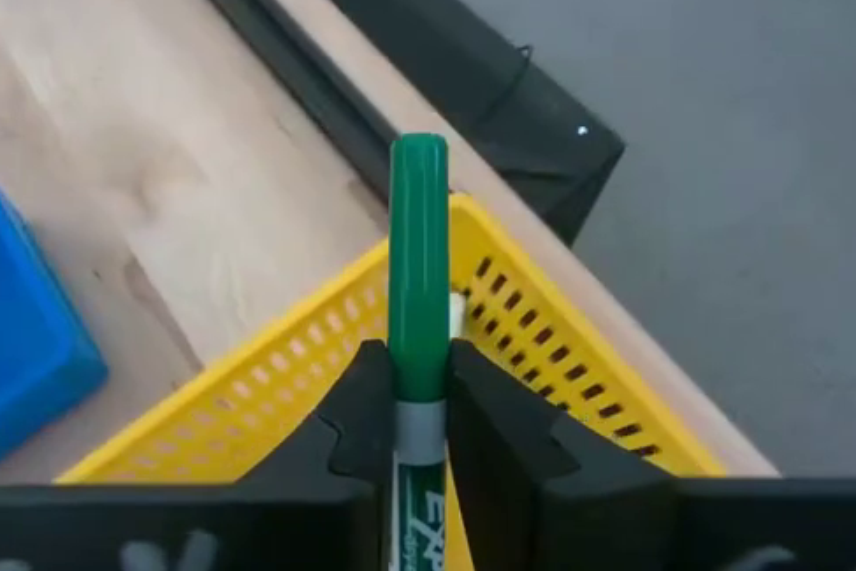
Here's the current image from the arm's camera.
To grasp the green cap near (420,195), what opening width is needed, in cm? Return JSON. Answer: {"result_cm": 1.0}
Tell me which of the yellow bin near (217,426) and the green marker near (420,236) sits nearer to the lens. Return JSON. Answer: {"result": "green marker"}
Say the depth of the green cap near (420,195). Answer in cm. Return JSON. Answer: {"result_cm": 10.0}
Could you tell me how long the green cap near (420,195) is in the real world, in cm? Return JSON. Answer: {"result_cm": 4.7}
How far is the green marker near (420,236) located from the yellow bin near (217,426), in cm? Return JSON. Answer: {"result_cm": 11.2}
